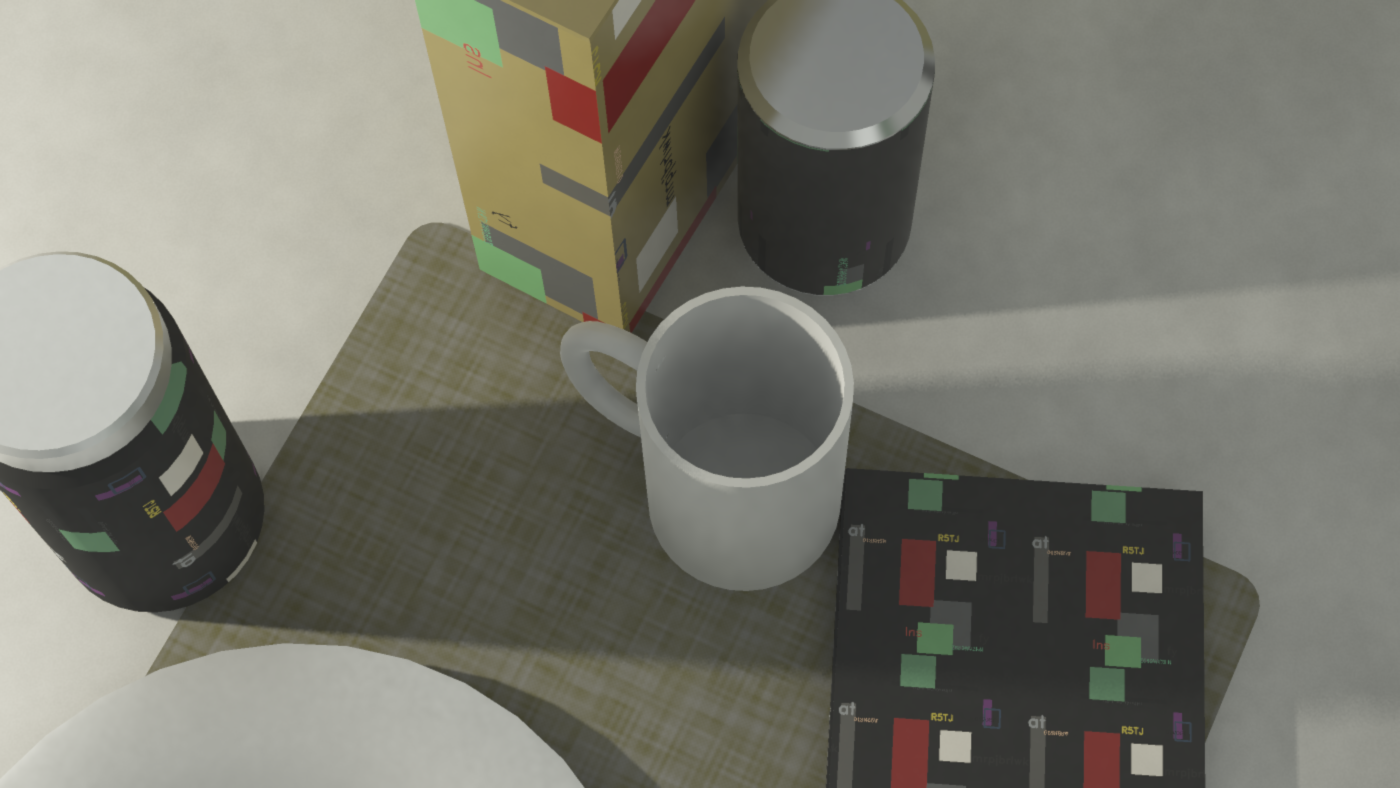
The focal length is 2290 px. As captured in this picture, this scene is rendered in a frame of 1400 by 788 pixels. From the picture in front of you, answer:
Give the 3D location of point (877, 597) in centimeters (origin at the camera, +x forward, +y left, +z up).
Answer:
(80.5, -6.2, -7.1)

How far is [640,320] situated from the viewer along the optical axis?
85.8cm

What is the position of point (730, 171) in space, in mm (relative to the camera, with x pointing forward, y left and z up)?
(878, -12, 85)

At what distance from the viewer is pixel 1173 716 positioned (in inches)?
30.98

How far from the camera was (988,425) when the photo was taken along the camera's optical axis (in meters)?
0.841

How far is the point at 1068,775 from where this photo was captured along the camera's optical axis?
2.557 ft

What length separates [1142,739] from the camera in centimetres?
78.4

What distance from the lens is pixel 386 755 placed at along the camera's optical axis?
0.786 m

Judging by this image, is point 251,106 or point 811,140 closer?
point 811,140

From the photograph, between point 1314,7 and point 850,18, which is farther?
point 1314,7

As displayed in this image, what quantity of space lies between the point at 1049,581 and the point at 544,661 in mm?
180

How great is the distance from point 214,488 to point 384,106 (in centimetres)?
20.2

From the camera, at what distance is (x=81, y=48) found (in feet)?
2.984

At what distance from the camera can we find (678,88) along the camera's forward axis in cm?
76.1

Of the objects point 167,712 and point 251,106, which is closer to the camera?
point 167,712

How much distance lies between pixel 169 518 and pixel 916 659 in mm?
258

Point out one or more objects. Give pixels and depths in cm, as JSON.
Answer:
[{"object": "jar", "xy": [118, 437], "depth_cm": 68.6}, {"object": "can", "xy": [830, 139], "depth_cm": 75.2}]

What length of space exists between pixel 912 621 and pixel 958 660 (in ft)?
0.069
